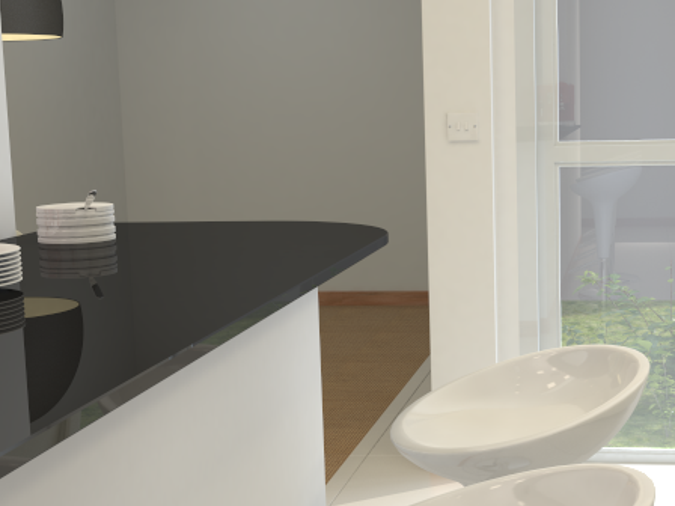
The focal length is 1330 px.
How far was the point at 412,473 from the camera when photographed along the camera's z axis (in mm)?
5193

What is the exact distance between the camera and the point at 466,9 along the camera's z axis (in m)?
4.99

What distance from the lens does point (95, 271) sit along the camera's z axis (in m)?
2.04

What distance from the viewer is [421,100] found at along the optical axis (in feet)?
30.4

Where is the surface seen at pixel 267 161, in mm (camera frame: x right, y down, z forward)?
(-490, -645, 9583)

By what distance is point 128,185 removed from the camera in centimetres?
983

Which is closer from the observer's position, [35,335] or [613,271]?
[35,335]

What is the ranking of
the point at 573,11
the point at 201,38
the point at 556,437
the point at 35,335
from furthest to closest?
the point at 201,38
the point at 573,11
the point at 556,437
the point at 35,335

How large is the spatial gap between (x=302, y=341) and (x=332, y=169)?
7.25 m

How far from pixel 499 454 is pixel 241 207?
7.70 metres

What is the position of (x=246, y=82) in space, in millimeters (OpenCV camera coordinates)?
(-633, -1202, 9545)

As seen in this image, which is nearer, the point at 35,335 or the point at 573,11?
the point at 35,335

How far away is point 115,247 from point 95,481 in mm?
994

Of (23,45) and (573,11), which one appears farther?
(23,45)

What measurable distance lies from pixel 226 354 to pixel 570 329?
11.5ft

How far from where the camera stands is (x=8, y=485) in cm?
123

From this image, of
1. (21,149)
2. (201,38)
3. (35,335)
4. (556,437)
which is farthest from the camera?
(201,38)

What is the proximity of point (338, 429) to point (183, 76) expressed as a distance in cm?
434

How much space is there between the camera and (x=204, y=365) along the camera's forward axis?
1767 mm

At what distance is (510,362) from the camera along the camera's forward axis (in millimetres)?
2453

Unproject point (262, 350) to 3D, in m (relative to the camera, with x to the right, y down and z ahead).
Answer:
(-0.11, 0.15, 2.04)

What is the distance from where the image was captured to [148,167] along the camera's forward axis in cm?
978

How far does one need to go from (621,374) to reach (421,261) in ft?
23.4
